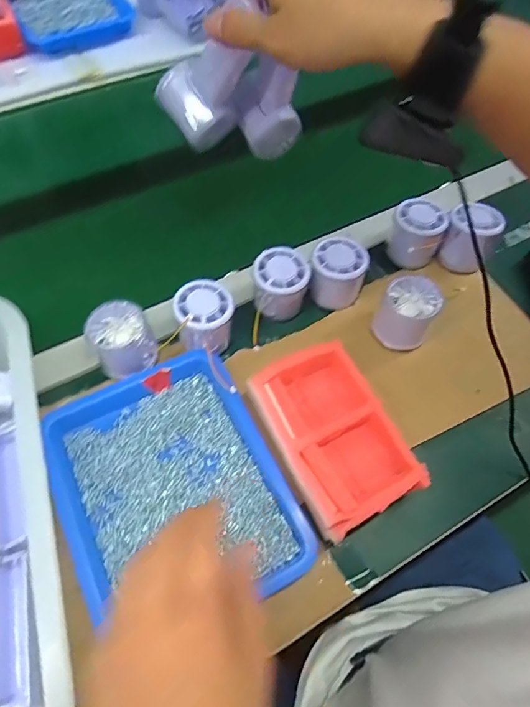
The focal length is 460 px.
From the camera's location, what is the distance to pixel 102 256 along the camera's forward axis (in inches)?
23.64

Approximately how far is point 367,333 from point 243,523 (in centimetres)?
23.3

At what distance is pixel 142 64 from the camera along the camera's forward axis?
668 millimetres

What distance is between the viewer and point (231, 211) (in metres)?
0.527

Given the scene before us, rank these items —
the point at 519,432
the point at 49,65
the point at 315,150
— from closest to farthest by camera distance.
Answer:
the point at 315,150, the point at 519,432, the point at 49,65

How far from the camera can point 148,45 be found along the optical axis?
2.231 ft

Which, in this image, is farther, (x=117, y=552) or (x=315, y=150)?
(x=315, y=150)

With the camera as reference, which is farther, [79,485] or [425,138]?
[79,485]

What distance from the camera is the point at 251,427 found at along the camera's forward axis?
415 mm

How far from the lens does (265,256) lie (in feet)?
1.520

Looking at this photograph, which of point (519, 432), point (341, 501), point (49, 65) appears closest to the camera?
point (341, 501)

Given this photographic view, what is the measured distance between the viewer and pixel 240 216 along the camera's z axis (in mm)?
524

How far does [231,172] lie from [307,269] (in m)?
0.144

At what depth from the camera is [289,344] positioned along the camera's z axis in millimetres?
451

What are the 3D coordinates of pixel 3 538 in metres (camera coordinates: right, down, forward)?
(-0.205, 0.145, 0.363)

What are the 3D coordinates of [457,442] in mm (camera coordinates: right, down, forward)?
(195, 90, 467)

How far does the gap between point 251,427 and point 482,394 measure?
0.762ft

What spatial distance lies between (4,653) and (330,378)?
1.076 ft

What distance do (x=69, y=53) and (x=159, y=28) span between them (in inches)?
5.45

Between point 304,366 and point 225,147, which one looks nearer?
point 304,366

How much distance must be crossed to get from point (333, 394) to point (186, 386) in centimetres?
14.1

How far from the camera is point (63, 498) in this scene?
375 mm

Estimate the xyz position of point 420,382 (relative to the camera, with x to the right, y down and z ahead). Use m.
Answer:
(0.163, 0.030, 0.483)
